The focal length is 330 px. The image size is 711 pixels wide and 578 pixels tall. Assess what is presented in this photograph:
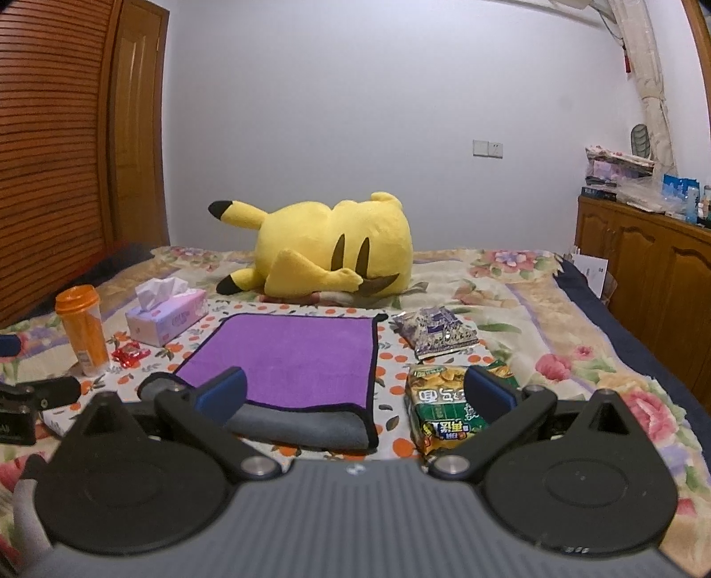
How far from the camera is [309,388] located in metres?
0.42

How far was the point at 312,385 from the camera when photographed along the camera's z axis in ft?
1.39

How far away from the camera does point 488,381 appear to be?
0.360 feet

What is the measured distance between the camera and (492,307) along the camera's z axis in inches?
28.18

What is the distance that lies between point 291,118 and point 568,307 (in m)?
1.62

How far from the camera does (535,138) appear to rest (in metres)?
1.48

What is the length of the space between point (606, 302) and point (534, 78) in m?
1.26

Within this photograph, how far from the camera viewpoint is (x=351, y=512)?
44mm

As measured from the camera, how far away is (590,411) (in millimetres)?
67

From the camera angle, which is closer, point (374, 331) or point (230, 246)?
point (374, 331)

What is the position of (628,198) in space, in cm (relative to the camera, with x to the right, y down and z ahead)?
(124.1, -42.9, 108.1)

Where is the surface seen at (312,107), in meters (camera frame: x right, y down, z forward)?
(-0.245, -1.010, 1.585)

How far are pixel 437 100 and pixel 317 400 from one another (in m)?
1.66

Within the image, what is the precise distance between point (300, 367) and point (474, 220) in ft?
4.98

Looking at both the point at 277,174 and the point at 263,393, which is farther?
the point at 277,174

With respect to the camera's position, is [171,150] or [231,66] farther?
[171,150]

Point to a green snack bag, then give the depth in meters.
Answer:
(445, 409), 0.324 meters

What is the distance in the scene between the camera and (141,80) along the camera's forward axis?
1.36 m
